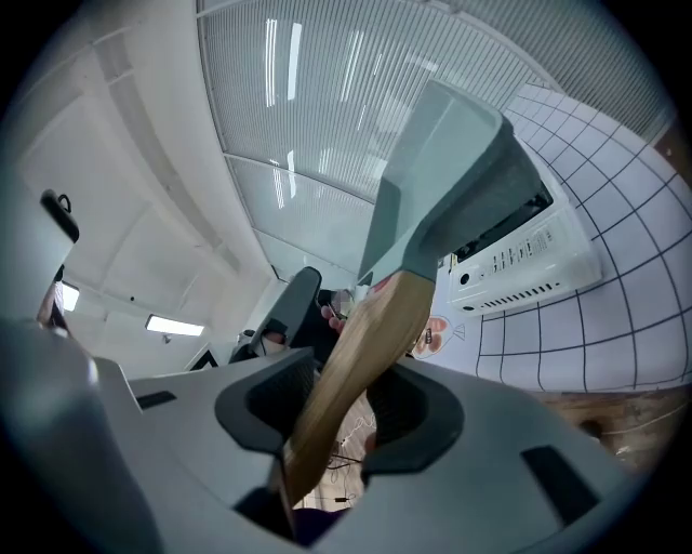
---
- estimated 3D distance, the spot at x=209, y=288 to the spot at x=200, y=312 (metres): 0.61
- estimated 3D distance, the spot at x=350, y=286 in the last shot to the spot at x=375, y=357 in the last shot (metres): 2.47
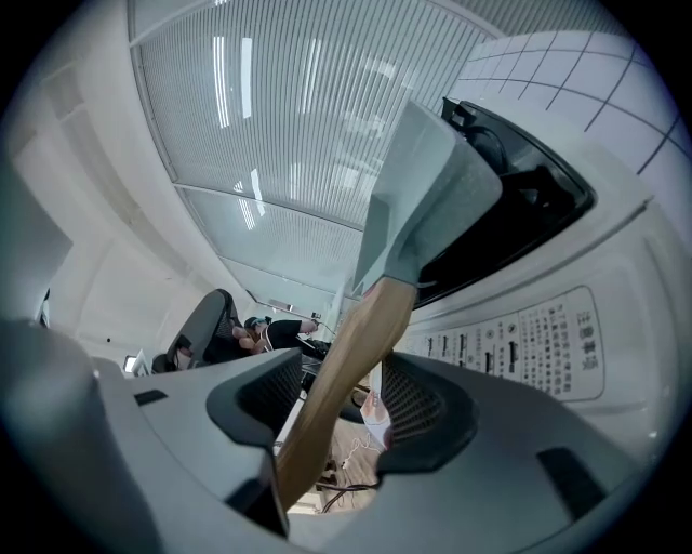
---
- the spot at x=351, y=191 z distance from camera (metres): 0.78
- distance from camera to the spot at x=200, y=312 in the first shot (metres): 2.99
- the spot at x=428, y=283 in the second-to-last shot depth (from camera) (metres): 0.08
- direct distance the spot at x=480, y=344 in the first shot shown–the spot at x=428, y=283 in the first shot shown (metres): 0.29
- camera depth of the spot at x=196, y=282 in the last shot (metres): 2.74
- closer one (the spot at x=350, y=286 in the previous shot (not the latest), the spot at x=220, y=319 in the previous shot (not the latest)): spot at x=350, y=286 in the previous shot (not the latest)
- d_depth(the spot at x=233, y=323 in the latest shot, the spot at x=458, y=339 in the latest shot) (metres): 0.10
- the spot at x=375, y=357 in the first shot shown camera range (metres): 0.08
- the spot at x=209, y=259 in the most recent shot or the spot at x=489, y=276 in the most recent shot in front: spot at x=489, y=276 in the most recent shot
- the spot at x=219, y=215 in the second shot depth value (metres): 1.15
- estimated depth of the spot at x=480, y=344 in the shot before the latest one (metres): 0.24
